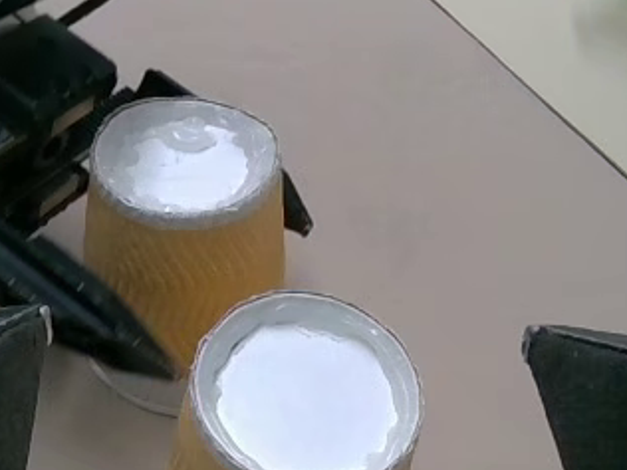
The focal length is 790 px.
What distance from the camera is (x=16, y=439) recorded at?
8.6 cm

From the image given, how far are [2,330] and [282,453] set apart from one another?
0.313 ft

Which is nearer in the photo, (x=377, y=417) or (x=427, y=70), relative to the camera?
(x=377, y=417)

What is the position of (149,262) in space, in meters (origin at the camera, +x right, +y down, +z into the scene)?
(-0.046, 0.008, 0.216)

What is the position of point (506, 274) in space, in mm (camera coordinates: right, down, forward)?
(76, 16, 321)

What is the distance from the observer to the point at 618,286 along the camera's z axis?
1.067ft

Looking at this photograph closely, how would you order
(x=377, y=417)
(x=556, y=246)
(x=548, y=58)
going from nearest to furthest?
1. (x=377, y=417)
2. (x=556, y=246)
3. (x=548, y=58)

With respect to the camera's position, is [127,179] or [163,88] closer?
[127,179]

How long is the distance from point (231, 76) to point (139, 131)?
0.560 feet

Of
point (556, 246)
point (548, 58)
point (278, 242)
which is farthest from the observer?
point (548, 58)

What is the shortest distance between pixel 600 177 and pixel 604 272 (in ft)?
0.204

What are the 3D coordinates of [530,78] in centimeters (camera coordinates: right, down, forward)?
(11.2, -8.1, 42.7)

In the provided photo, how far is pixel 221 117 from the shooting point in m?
0.238

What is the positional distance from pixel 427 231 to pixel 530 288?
4.7 cm

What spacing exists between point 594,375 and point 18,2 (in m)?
0.188

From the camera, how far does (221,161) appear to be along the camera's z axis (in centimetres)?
22.6

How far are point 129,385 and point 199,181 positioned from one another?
7.6 cm

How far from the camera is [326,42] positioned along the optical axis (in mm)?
427

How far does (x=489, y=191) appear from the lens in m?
0.357

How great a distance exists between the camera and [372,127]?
1.241 feet

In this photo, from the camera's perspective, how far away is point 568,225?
34.8 cm

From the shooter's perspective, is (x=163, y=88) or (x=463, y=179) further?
(x=463, y=179)

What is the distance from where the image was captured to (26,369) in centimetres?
9.1
